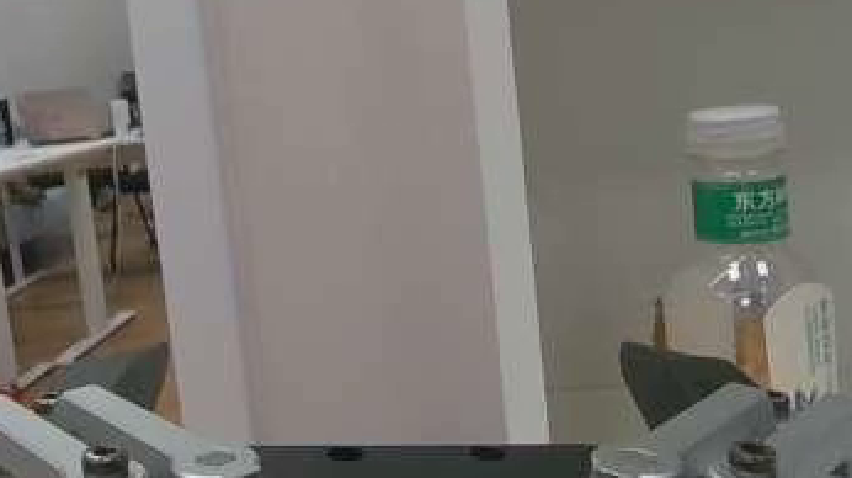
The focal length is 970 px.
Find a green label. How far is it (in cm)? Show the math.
Location: (732, 213)
Endpoints: (696, 215), (787, 209)
Size in the image = √((787 − 696)² + (215 − 209)²) = 91 px
Physical size ≈ 3.8 cm
Distance from the camera = focal length × physical size / size in the image = 970 × 3.8 / 91 = 40.5 cm
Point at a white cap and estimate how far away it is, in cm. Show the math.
Location: (727, 131)
Endpoints: (688, 131), (784, 131)
Size in the image = 784 − 688 = 96 px
Physical size ≈ 4.1 cm
Distance from the camera = focal length × physical size / size in the image = 970 × 4.1 / 96 = 41.4 cm
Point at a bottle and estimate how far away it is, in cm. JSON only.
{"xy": [744, 304], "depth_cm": 41.3}
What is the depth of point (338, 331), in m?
0.70
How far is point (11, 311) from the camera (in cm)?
418.4
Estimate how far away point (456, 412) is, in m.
0.69
